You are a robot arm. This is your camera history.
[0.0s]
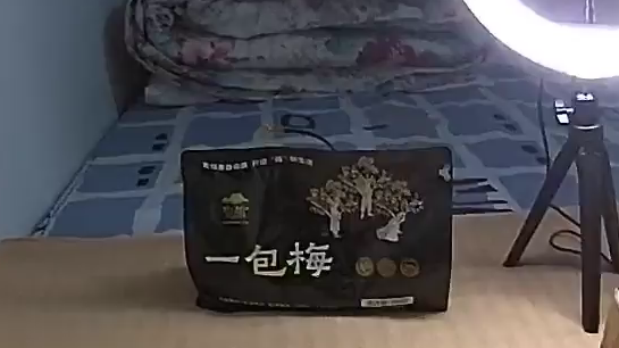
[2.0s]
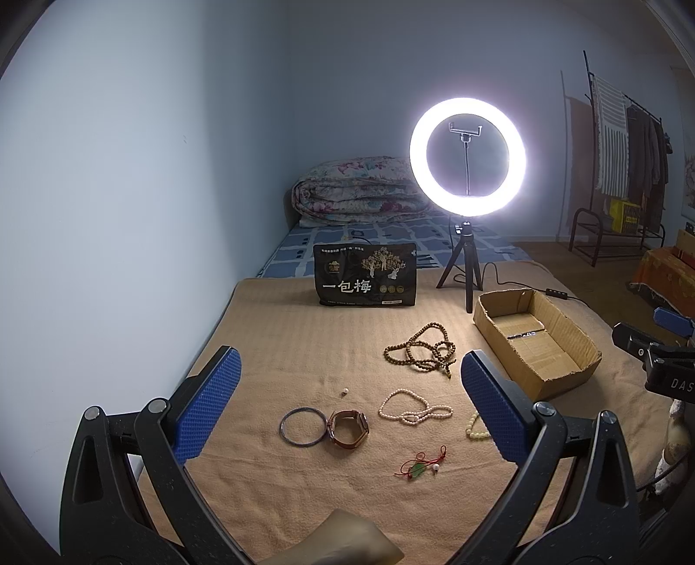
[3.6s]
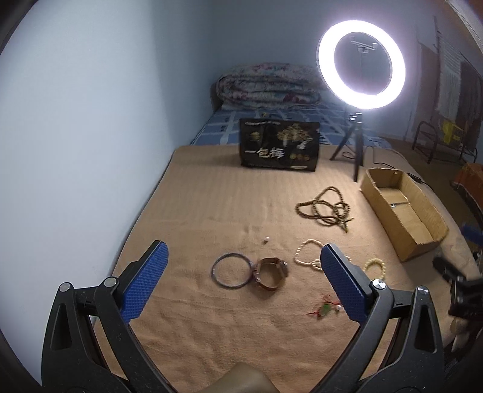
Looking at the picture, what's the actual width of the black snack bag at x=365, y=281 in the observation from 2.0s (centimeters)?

14.5 cm wide.

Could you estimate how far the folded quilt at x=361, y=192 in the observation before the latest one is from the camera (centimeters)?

I'd say 127.7 cm.

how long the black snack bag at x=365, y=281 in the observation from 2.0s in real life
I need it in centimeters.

Approximately 23.8 cm.

